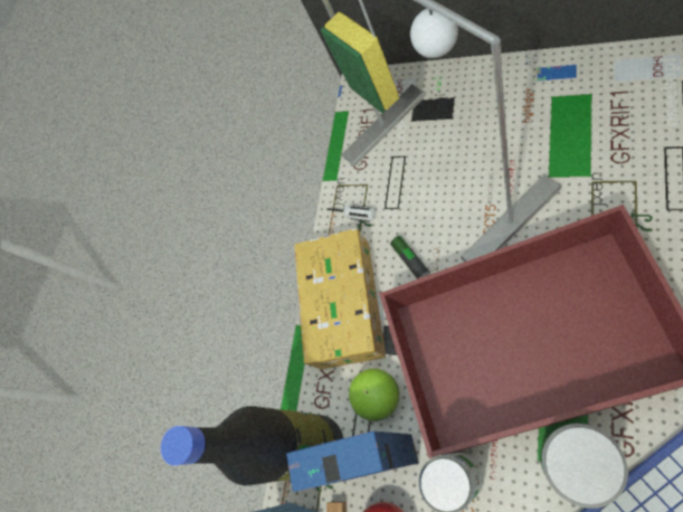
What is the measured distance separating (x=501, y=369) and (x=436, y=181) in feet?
0.931

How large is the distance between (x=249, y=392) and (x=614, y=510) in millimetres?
1068

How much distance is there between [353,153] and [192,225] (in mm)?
1058

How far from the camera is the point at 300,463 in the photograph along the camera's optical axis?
19.25 inches

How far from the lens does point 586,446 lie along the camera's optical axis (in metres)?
0.469

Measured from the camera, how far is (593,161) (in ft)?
2.194

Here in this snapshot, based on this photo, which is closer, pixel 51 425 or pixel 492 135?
pixel 492 135

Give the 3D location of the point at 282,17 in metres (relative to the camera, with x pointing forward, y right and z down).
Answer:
(1.899, -0.224, -0.901)

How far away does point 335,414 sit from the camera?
0.672 meters

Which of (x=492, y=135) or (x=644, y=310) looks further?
(x=492, y=135)

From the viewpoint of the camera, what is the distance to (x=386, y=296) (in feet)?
2.069

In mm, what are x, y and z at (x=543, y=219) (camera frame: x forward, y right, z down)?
(665, 270, -48)

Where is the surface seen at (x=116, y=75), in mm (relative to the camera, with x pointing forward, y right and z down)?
(2117, -943, -757)

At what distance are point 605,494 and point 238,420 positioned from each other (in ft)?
1.132

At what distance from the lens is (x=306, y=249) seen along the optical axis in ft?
2.304

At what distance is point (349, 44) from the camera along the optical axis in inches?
21.77

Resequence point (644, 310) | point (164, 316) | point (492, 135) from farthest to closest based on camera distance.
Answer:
point (164, 316) → point (492, 135) → point (644, 310)

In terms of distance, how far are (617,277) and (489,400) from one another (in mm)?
218

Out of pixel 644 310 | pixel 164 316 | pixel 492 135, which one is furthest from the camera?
pixel 164 316

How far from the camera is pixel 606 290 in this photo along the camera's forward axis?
607 millimetres

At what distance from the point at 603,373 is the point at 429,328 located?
210mm

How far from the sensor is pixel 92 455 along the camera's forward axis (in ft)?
5.035
